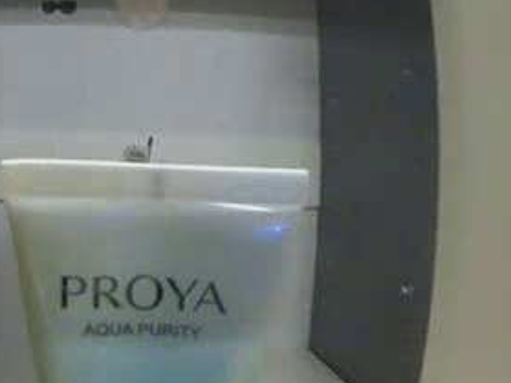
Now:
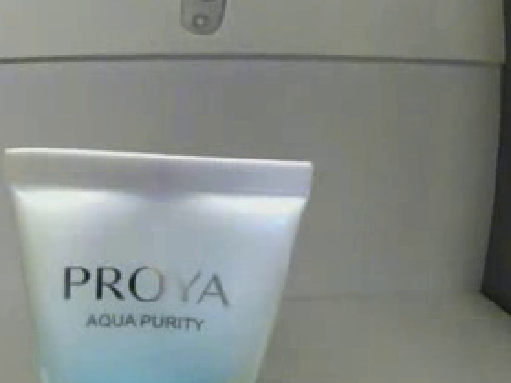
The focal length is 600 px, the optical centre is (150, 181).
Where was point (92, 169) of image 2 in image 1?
moved
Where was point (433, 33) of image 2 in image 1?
hidden
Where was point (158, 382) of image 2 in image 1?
moved
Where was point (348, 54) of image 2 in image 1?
hidden
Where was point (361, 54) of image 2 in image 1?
hidden
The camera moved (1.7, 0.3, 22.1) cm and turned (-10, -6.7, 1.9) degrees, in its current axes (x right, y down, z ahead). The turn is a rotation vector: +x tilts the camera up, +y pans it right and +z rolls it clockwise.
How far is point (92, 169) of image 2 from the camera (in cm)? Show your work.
In image 1: it moved, so can't triangulate
Estimated depth ≈ 8.8 cm
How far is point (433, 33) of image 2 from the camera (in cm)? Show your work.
In image 1: hidden, so can't triangulate
Estimated depth ≈ 29.5 cm
